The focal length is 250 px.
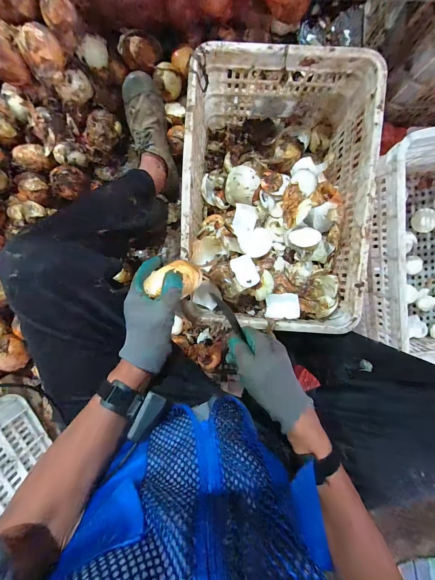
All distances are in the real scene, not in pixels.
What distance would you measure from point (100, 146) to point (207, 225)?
15.12 inches

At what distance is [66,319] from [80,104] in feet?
2.054

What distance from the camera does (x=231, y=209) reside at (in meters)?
0.650

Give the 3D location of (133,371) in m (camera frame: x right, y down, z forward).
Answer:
(-0.125, 0.121, 0.375)

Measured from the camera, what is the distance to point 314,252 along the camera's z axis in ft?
1.829

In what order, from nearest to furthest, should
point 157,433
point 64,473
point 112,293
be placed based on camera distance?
point 64,473
point 157,433
point 112,293

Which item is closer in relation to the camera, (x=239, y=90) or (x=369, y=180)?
(x=369, y=180)

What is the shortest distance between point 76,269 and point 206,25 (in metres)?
0.691

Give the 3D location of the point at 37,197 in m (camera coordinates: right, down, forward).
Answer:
(-0.454, -0.234, 0.641)

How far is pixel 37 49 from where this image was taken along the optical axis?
0.540 meters

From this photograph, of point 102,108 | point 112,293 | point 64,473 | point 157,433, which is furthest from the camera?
point 102,108

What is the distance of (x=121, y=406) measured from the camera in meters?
0.364

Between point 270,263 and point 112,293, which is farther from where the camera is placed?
point 270,263

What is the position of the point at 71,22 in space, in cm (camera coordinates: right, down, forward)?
(-31.5, -57.7, 54.7)

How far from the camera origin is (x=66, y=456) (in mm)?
326

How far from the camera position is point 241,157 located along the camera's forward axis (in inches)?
24.23

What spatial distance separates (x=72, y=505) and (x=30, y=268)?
309 millimetres

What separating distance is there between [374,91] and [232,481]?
0.670 meters

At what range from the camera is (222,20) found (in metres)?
0.617

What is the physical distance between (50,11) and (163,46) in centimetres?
27.7

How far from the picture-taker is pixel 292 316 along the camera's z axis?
1.711 ft

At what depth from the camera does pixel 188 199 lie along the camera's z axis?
489mm

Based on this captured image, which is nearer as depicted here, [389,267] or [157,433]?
[157,433]
